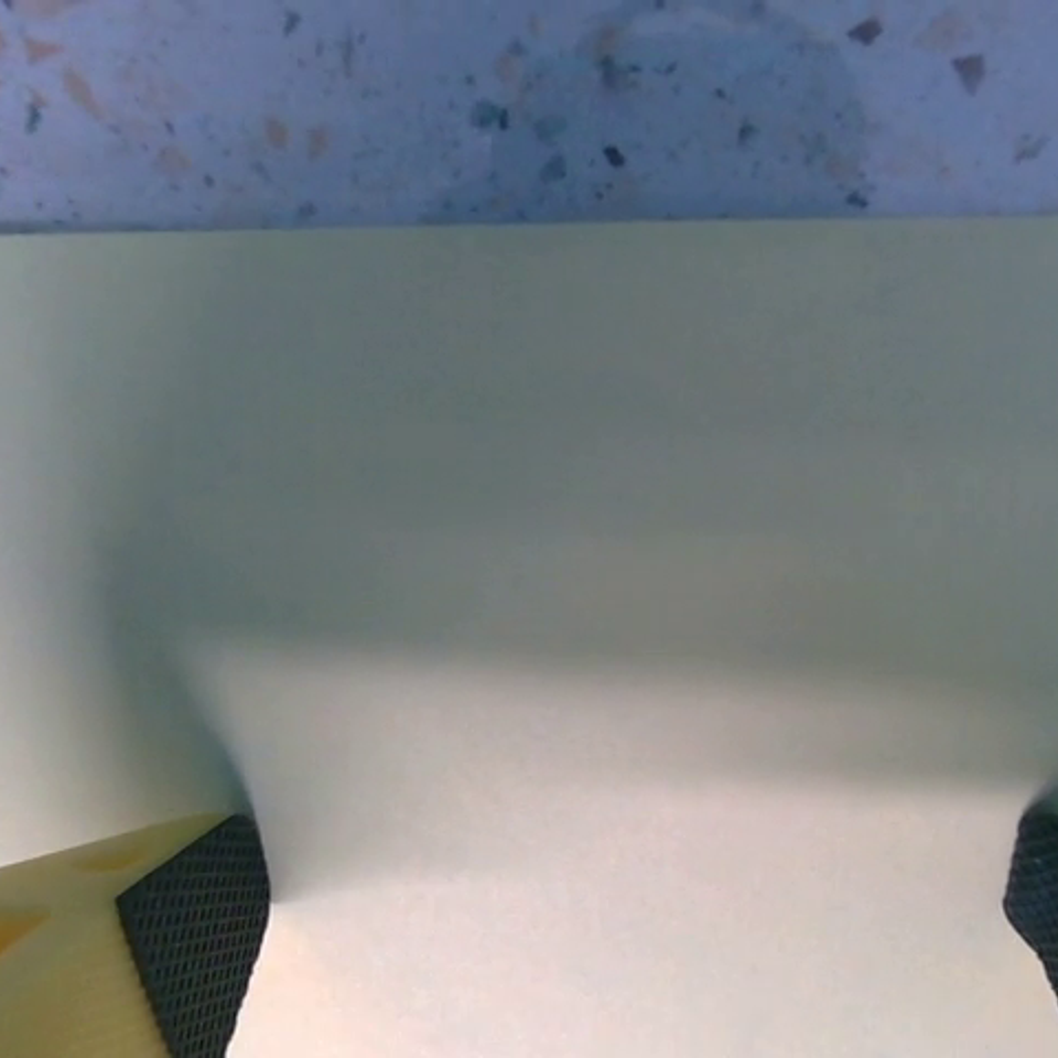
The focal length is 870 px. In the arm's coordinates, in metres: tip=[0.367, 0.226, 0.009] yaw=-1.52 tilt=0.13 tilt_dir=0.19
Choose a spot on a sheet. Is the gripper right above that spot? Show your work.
Sheet: pixel (633, 554)
Going straight down, the gripper lands at: (648, 853)
Gap right in the picture: about -0.001 m
Gap up in the picture: about 0.035 m
Picture right, in the arm's axes = (cos(yaw), sin(yaw)) = (cos(-1.52), sin(-1.52)) = (0.051, -0.999)
Picture up, in the arm's axes = (-sin(yaw), cos(yaw)) = (0.999, 0.051)
Move = gap right * picture right + gap up * picture up = -0.001 * (0.051, -0.999) + 0.035 * (0.999, 0.051) = (0.035, 0.003) m
Target = tip + move = (0.367, 0.226) + (0.035, 0.003) = (0.402, 0.229) m
Distance to move = sqrt(0.035^2 + 0.003^2) = 0.035 m
Lined up (within 0.02 m)? 0.035 >= 0.02, so no
